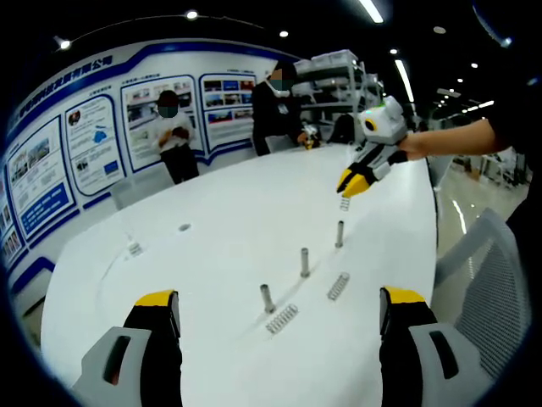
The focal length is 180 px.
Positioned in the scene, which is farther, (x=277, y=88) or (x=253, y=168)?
(x=277, y=88)

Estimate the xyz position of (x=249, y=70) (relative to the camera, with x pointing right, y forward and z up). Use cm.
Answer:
(-40.1, 210.6, 205.5)

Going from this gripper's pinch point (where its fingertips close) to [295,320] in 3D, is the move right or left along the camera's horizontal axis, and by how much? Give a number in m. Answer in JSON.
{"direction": "right", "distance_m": 0.024}

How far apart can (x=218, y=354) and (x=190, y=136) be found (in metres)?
1.843

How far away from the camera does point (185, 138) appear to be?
1.515 metres

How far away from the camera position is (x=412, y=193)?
1.724 feet

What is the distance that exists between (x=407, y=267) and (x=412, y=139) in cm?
23.9

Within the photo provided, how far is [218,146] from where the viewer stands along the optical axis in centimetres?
222.9

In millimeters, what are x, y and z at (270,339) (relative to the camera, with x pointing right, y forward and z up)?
(-7, 195, -177)

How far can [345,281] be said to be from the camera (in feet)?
0.885

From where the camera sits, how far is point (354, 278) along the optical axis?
270 mm

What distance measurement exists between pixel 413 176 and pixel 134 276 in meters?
1.122

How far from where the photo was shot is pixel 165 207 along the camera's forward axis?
650 millimetres

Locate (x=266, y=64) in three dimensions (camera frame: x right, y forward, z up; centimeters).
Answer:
(-15.9, 224.2, 234.2)

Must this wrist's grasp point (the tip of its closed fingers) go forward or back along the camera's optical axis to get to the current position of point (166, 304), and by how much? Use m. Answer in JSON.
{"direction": "back", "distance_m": 0.041}

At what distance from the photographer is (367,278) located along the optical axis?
26.4 centimetres

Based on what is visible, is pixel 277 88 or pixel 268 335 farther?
pixel 277 88

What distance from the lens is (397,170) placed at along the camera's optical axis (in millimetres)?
789

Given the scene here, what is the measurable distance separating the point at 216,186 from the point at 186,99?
1709 millimetres

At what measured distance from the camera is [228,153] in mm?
2359

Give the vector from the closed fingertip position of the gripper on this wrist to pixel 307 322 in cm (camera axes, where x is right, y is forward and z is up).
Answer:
(4.1, 9.8, -10.3)

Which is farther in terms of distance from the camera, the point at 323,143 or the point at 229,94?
the point at 229,94

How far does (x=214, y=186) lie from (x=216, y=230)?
0.406m

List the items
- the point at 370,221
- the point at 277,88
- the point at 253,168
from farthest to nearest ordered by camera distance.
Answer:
the point at 277,88 > the point at 253,168 > the point at 370,221

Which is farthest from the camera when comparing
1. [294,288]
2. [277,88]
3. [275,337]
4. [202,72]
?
[202,72]

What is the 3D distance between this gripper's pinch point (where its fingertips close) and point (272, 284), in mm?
186

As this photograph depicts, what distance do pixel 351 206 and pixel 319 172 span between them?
36.4cm
